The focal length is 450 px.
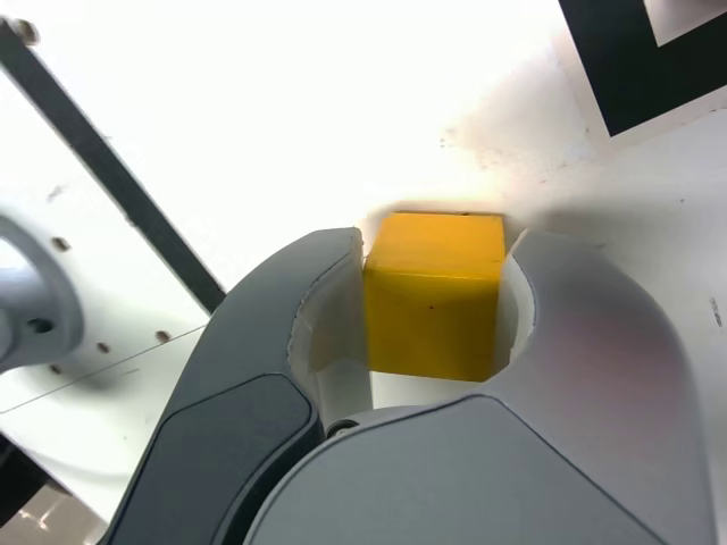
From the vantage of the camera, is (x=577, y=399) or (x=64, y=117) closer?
(x=577, y=399)

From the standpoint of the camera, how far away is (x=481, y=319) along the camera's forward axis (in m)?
0.12

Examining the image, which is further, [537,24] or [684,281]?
[684,281]

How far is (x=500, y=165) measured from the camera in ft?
0.49

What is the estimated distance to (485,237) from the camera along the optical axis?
137mm

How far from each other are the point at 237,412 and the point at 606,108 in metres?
0.13

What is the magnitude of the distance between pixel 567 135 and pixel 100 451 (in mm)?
372

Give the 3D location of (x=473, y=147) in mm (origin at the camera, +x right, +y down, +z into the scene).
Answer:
(38, -43, 149)

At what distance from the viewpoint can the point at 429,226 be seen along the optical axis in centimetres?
14.6

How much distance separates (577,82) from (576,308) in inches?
3.46

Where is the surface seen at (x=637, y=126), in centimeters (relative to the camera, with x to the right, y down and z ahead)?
(8.4, -4.4, 13.3)

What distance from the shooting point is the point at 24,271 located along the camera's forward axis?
0.23m

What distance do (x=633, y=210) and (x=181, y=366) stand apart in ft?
0.76

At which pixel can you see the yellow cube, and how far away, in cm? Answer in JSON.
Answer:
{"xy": [434, 298], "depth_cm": 12.1}

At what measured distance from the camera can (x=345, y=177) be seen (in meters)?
0.17

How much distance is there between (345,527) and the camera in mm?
51

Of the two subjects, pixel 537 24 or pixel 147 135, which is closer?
pixel 537 24

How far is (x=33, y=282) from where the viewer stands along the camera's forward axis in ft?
0.76
